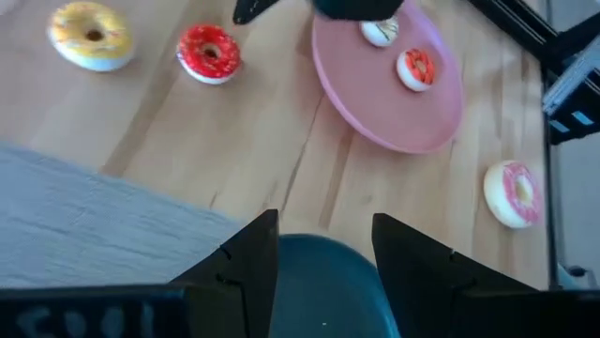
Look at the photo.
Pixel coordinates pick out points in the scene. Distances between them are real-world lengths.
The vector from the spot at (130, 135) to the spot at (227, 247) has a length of eighteen centimetres.
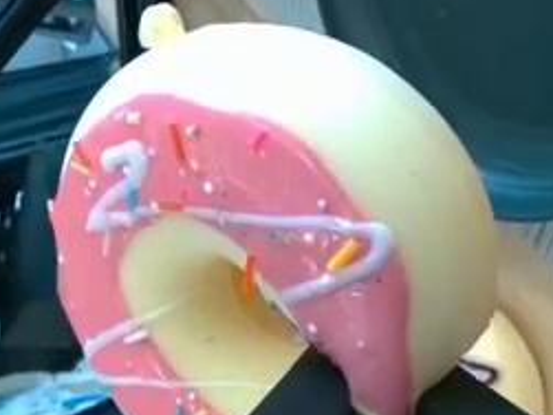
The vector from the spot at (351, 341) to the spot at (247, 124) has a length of three centimetres.
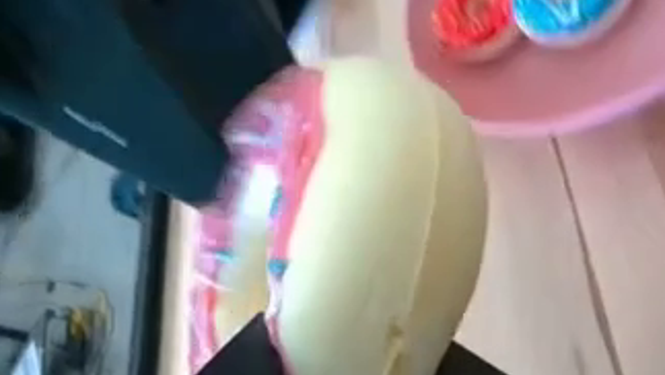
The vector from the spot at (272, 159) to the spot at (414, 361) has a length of four centimetres.
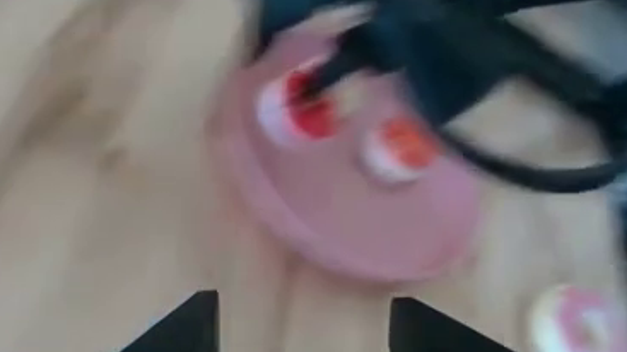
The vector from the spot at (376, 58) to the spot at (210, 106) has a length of twelve centimetres.
